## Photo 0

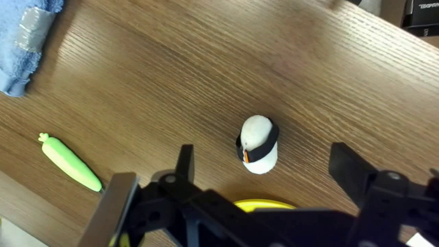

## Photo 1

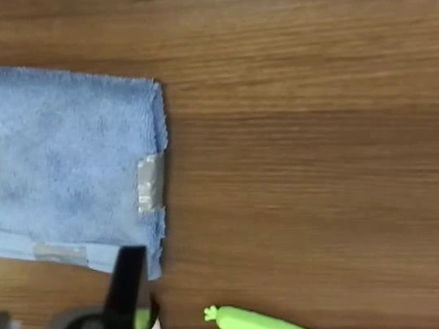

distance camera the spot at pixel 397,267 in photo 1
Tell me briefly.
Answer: Looks like 0.453 m.
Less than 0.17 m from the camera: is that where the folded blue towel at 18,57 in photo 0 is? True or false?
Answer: False
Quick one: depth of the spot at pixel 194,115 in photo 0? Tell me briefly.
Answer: It's roughly 0.262 m from the lens.
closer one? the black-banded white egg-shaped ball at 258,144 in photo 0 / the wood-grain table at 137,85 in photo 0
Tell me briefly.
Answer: The black-banded white egg-shaped ball sits closer.
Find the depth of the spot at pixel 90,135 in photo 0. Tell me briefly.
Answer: About 0.297 m from the camera.
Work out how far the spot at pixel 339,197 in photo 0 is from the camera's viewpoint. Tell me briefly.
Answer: The spot at pixel 339,197 in photo 0 sits about 0.253 m away.
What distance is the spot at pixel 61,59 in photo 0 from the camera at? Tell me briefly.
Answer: Maybe 0.277 m.
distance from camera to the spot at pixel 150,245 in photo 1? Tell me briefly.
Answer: The spot at pixel 150,245 in photo 1 sits about 0.471 m away.
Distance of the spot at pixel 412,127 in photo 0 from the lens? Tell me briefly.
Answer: Roughly 0.221 m from the viewpoint.
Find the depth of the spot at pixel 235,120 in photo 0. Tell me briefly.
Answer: I'd say 0.254 m.
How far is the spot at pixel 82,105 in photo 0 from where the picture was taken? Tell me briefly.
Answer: It's 0.288 m away.
